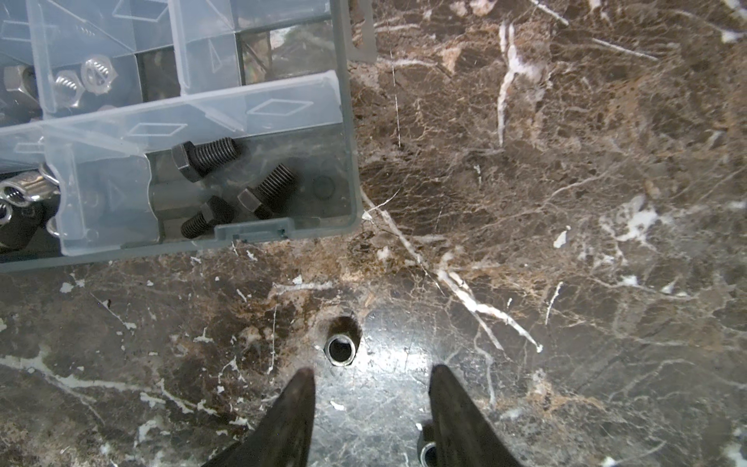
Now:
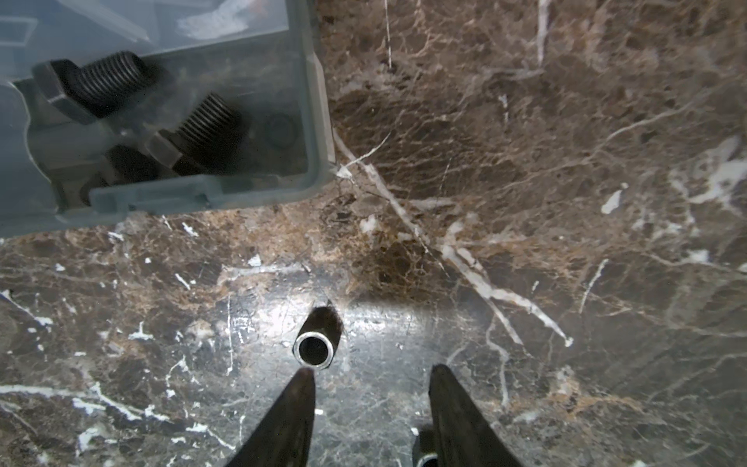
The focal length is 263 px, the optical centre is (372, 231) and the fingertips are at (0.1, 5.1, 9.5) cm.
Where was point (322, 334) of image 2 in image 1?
[348, 337]
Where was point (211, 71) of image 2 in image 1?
[278, 147]
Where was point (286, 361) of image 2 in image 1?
[316, 362]
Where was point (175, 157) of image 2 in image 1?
[257, 205]
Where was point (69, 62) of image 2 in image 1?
[190, 143]
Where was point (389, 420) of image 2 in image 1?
[397, 416]
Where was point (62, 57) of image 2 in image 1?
[187, 140]
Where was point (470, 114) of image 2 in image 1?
[455, 177]
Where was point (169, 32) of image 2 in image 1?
[254, 125]
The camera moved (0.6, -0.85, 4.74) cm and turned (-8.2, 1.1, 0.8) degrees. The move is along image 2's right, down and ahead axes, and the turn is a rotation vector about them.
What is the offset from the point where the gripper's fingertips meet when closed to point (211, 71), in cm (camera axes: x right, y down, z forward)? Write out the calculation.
Same point in image 1: (278, 147)
Lens distortion: small
Corrected for the turn = (278, 147) rotated by (8.2, -1.1, -0.8) degrees = (265, 104)
Shift in x = 265 - 211 = 54 px
Pixels from centre = 265 - 372 = -107 px
Depth = (focal length * move right - pixels from centre * move ahead) / shift = (263 * 0.6 - (-107) * 4.74) / 54 = (157.8 - (-507.18)) / 54 = 664.98 / 54 = 12.3 cm
Right of the camera ≈ -7.5 cm
Down from the camera ≈ -7.0 cm
From the fingertips = (right, down, depth) - fingertips = (-7.5, -7.0, 12.3) - (0.1, 5.1, 9.5) = (-7.6, -12.1, 2.8) cm
Between the fingers? no
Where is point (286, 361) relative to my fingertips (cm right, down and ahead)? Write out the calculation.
Same point in image 1: (316, 362)
Lens distortion: small
Corrected for the turn = (316, 362) rotated by (8.2, -1.1, -0.8) degrees = (316, 319)
Shift in y = 319 - 361 = -42 px
Pixels from centre = 319 - 231 = 88 px
Depth = (focal length * move down - pixels from centre * move ahead) / shift = (263 * (-0.85) - 88 * 4.74) / (-42) = (-223.55 - 417.12) / (-42) = -640.67 / (-42) = 15.3 cm
Right of the camera ≈ -5.0 cm
Down from the camera ≈ 7.1 cm
From the fingertips = (right, down, depth) - fingertips = (-5.0, 7.1, 15.3) - (0.1, 5.1, 9.5) = (-5.1, 2.0, 5.8) cm
Between the fingers? no
